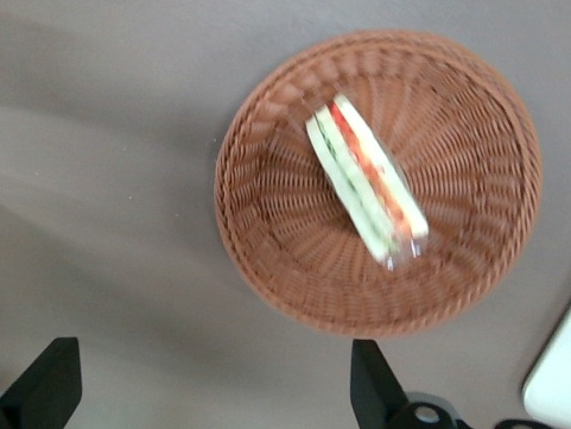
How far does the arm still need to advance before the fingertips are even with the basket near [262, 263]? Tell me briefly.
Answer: Looking down the gripper's axis, the fingertips are behind the basket near [262, 263] by 299 millimeters.
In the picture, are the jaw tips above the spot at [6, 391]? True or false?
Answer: True.
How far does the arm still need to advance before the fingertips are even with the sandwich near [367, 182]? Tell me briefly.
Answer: Looking down the gripper's axis, the fingertips are behind the sandwich near [367, 182] by 223 millimeters.
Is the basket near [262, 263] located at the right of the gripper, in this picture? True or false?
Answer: True
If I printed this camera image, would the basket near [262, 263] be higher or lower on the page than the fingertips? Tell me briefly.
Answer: In the camera image, the basket near [262, 263] appears higher than the fingertips.
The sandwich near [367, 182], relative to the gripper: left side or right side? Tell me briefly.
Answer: Aligning the TCP with the sandwich near [367, 182] requires a shift to the right.
